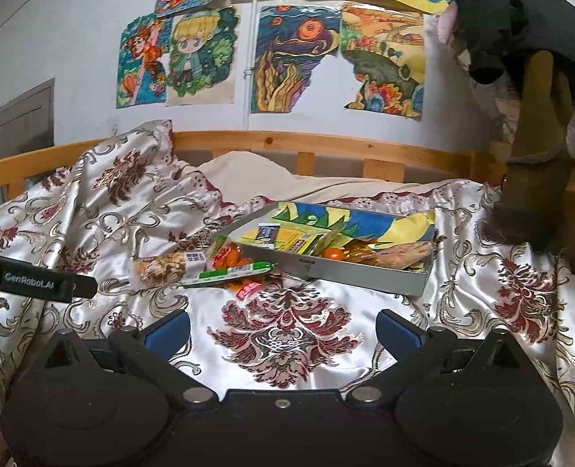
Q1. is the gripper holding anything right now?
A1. No, the gripper's jaws are open with nothing between them.

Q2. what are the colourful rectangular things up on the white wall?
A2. paintings or posters

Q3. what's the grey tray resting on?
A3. the patterned bed sheet

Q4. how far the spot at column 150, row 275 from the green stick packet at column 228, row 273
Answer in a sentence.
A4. Between the spot at column 150, row 275 and the green stick packet at column 228, row 273, the distance is 11.2 cm.

